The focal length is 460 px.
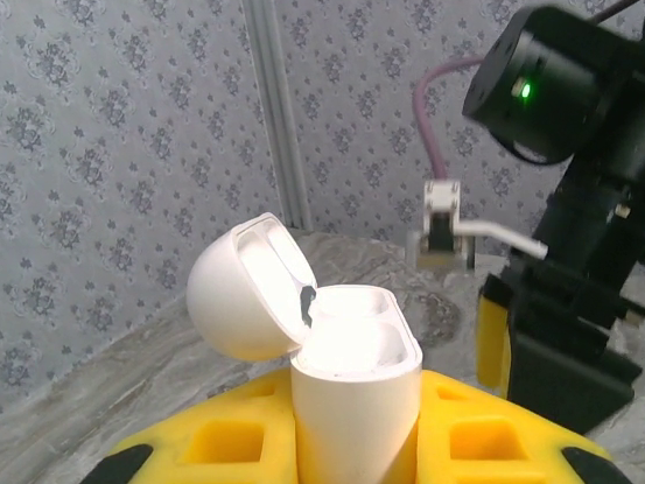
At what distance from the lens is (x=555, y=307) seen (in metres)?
0.213

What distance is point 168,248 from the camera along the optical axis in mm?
736

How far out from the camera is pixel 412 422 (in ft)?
0.227

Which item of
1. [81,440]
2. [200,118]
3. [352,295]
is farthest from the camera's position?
[200,118]

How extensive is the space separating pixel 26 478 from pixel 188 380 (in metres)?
0.168

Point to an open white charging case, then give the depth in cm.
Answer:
(349, 402), 6.5 cm

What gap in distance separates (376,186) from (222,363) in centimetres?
43.9

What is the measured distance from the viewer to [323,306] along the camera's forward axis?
8.6 cm

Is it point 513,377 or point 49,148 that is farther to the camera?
point 49,148

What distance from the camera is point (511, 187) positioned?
709mm

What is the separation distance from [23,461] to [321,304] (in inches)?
21.04

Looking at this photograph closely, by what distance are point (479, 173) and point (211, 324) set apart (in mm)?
722

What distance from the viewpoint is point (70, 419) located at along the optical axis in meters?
0.521

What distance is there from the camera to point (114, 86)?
63.2 centimetres

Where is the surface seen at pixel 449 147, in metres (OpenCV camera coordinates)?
(0.210, -0.156, 0.740)

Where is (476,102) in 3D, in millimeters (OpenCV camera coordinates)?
(84, -77, 243)

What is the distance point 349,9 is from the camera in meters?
0.733

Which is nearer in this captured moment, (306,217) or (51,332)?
(51,332)
